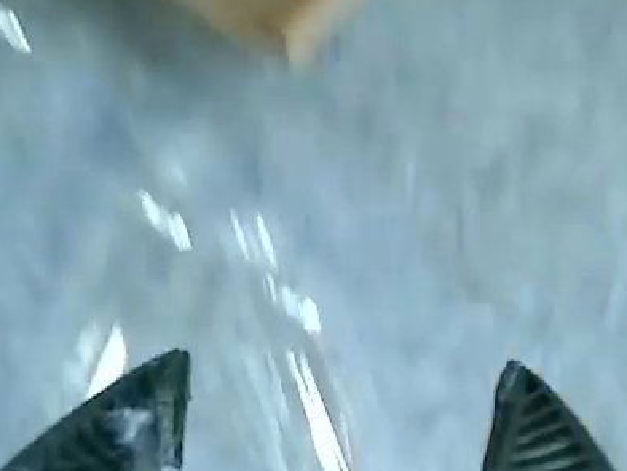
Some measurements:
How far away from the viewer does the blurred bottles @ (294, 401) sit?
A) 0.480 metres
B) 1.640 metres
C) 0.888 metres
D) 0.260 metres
D
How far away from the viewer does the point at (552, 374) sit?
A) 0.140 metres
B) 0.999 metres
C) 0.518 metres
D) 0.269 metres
D
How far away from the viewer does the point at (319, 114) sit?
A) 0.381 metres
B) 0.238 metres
B
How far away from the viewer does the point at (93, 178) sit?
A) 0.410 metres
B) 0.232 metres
B
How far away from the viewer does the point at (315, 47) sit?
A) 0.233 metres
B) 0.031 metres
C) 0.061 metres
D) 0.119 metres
A
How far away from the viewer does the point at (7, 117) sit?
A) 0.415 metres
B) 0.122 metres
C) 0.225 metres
C
